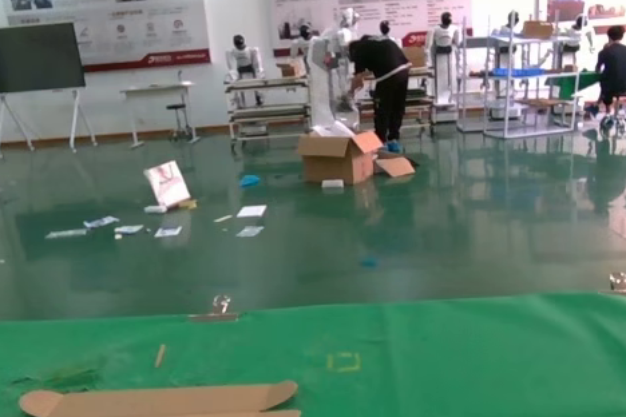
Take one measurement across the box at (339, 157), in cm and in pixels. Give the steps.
Physical span ≈ 63.1 cm
Edges: (303, 159), (372, 157)
Span in the image = √((372 − 303)² + (159 − 157)²) = 69 px
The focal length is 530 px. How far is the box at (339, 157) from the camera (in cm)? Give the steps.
Distance from the camera = focal length × physical span ÷ span in the image = 530 × 63.1 ÷ 69 = 484.7 cm
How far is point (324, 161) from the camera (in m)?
4.55
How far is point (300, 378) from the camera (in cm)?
60.7
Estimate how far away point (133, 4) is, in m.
5.90
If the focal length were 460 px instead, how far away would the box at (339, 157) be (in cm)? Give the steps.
Distance from the camera = focal length × physical span ÷ span in the image = 460 × 63.1 ÷ 69 = 420.7 cm
